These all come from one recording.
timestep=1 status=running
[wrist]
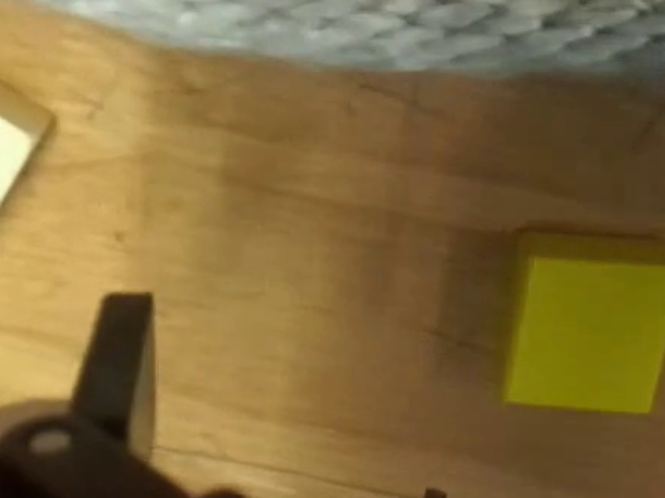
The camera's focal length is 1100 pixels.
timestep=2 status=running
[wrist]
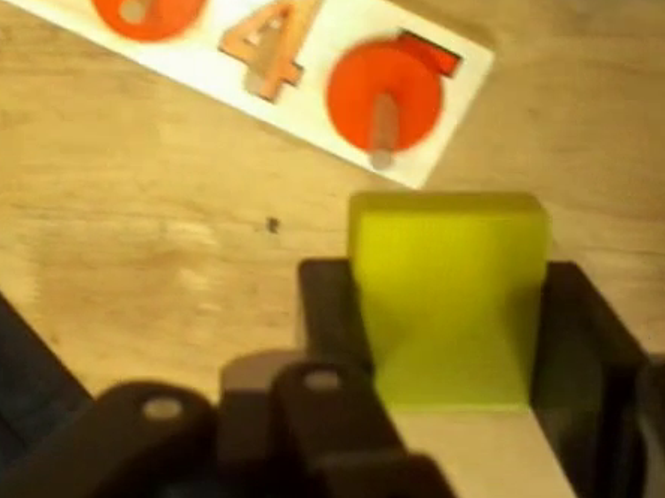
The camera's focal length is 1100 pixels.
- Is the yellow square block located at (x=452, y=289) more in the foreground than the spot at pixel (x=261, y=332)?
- Yes.
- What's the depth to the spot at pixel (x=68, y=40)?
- 36.3 cm.
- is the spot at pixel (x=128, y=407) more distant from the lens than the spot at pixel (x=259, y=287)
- No.
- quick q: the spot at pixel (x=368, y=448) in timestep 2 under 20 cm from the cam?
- Yes.
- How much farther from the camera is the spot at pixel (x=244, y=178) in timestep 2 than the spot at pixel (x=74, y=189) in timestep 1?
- 18.1 cm.
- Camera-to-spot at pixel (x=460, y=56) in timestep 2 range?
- 34.4 cm.
